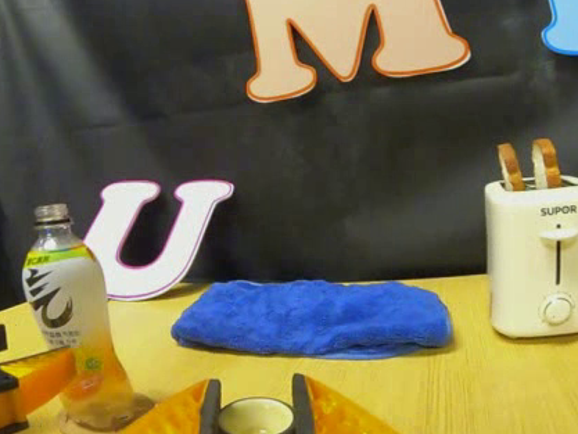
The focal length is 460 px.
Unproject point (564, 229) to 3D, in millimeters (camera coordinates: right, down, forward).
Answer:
(249, 16, 347)

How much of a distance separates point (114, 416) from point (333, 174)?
1.761 feet

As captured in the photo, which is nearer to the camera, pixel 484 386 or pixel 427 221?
pixel 484 386

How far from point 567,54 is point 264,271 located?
0.669m

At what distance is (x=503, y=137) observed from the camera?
0.602 metres

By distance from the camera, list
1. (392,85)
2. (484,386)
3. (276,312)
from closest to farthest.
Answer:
1. (484,386)
2. (276,312)
3. (392,85)

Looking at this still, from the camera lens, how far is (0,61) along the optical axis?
0.938 metres

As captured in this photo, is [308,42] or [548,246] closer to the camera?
[548,246]

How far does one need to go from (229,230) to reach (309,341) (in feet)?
1.332

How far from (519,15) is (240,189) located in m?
0.584

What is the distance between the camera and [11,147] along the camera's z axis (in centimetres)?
94.8

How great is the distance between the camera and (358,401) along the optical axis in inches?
13.75

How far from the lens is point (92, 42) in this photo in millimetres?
863

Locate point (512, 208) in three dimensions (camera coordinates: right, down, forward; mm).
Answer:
(211, -6, 383)

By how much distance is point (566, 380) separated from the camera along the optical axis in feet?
0.981

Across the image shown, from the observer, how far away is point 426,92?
24.98 inches

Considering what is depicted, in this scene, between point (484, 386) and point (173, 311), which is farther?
point (173, 311)

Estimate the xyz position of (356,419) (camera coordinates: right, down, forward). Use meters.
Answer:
(0.021, 0.068, 0.118)

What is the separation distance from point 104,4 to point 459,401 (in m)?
1.042

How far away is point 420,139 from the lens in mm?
655

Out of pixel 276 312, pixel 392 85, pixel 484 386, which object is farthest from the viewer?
pixel 392 85

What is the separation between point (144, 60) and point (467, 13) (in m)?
0.620

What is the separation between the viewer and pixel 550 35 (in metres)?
0.531
